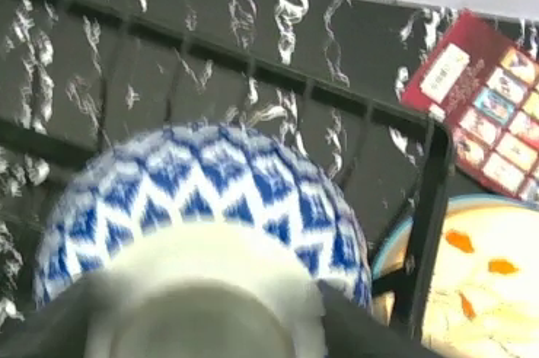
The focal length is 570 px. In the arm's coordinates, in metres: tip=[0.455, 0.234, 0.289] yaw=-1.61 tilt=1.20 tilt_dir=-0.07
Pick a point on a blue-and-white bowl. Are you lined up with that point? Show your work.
Blue-and-white bowl: pixel (214, 176)
Spot straight below the gripper: (202, 289)
Gap right in the image ≈ 0.003 m
Gap up in the image ≈ 0.031 m
Image right, in the arm's axes = (cos(yaw), sin(yaw)) = (cos(-1.61), sin(-1.61)) = (-0.039, -0.999)
Image up, in the arm's axes = (-sin(yaw), cos(yaw)) = (0.999, -0.039)
Move = gap right × image right + gap up × image up = 0.003 × (-0.039, -0.999) + 0.031 × (0.999, -0.039) = (0.031, -0.004) m
Goal = tip + move = (0.455, 0.234) + (0.031, -0.004) = (0.486, 0.230) m
Length of the move = √(0.031² + (-0.004)²) = 0.031 m
Lined up (within 0.02 m)? 0.031 ≥ 0.02, so no
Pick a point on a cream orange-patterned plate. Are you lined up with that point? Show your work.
Cream orange-patterned plate: pixel (532, 307)
Spot straight below the gripper: (202, 289)
Gap right in the image ≈ 0.264 m
Gap up in the image ≈ 0.039 m (measured parallel to the ground, though from here the point appears below the landing spot)
Image right, in the arm's axes = (cos(yaw), sin(yaw)) = (cos(-1.61), sin(-1.61)) = (-0.039, -0.999)
Image up, in the arm's axes = (-sin(yaw), cos(yaw)) = (0.999, -0.039)
Move = gap right × image right + gap up × image up = 0.264 × (-0.039, -0.999) + 0.039 × (0.999, -0.039) = (0.029, -0.265) m
Goal = tip + move = (0.455, 0.234) + (0.029, -0.265) = (0.484, -0.031) m
Length of the move = √(0.029² + (-0.265)²) = 0.267 m
Lined up (within 0.02 m)? 0.267 ≥ 0.02, so no
